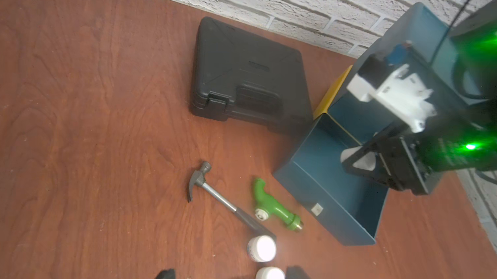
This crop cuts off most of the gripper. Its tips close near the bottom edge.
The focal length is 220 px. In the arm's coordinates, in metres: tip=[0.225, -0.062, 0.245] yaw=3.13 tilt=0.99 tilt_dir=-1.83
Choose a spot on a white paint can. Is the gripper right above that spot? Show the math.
White paint can: pixel (365, 161)
Going straight down, the gripper lands at: (169, 272)
Gap right in the image ≈ 0.243 m
Gap up in the image ≈ 0.131 m
Image right, in the arm's axes = (cos(yaw), sin(yaw)) = (cos(3.13), sin(3.13)) = (-1.000, 0.012)
Image up, in the arm's axes = (-sin(yaw), cos(yaw)) = (-0.012, -1.000)
Move = gap right · image right + gap up · image up = 0.243 · (-1.000, 0.012) + 0.131 · (-0.012, -1.000) = (-0.245, -0.128) m
New position = tip + move = (0.225, -0.062) + (-0.245, -0.128) = (-0.020, -0.190) m
Distance to move = √((-0.245)² + (-0.128)²) = 0.276 m
Lined up (within 0.02 m)? 0.276 ≥ 0.02, so no
